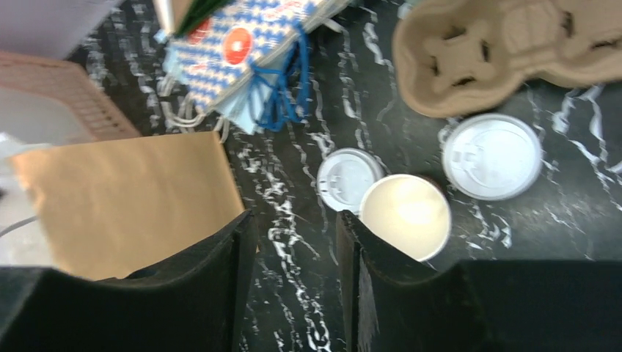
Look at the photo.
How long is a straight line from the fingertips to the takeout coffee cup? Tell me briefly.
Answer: About 0.193 meters from the takeout coffee cup.
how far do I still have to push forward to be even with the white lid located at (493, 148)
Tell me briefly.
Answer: 0.140 meters.
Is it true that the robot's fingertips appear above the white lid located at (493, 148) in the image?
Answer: No.
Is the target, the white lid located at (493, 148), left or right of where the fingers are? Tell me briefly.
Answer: Right.
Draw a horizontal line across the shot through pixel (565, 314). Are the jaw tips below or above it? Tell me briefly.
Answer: The jaw tips appear above pixel (565, 314) in the shot.
